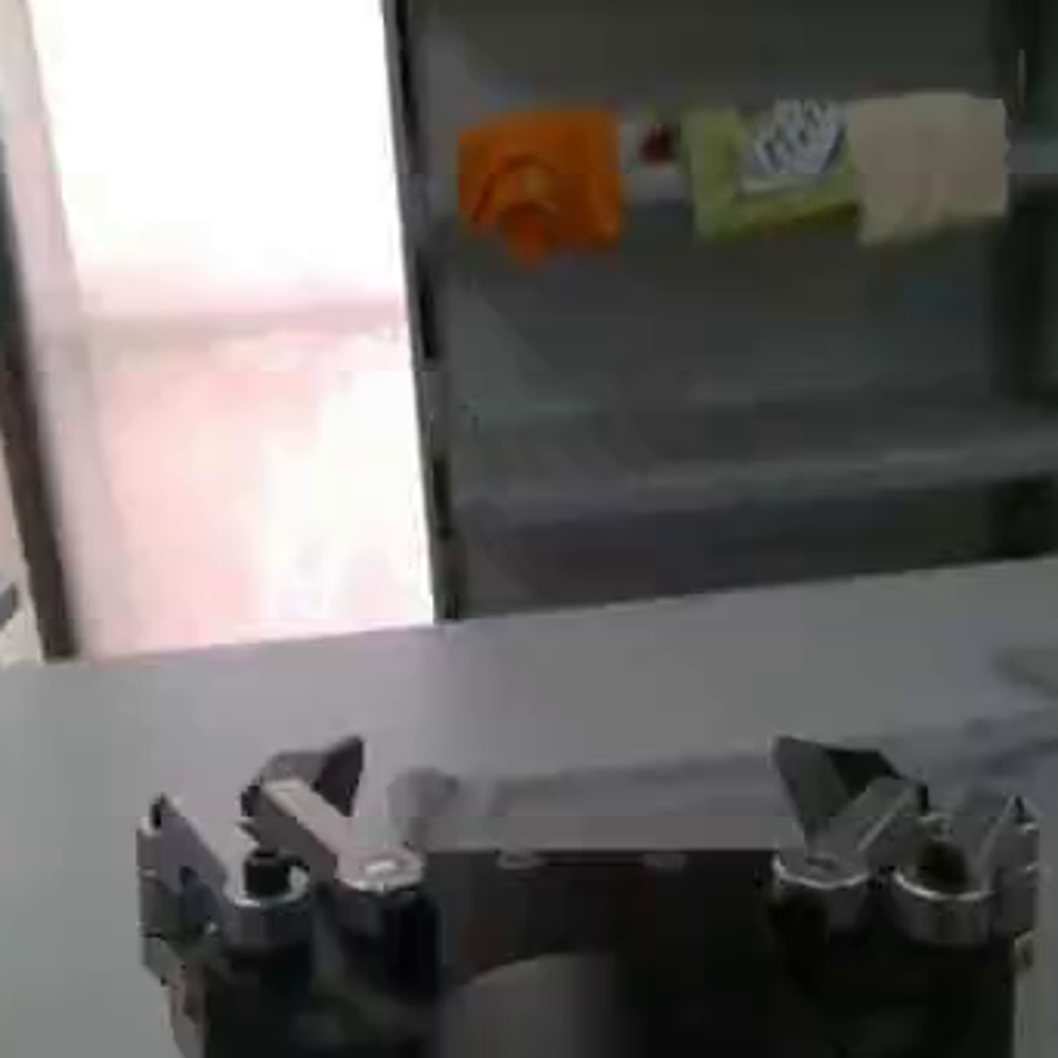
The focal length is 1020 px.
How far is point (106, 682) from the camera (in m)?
0.630
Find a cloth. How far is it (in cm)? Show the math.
Location: (539, 162)
Edge pixels: (459, 187), (620, 187)
Size in the image = 620 - 459 = 161 px
True size ~ 17.8 cm
Depth = focal length * true size / size in the image = 1020 * 17.8 / 161 = 112.8 cm
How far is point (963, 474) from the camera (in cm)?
126.5
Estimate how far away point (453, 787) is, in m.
0.487
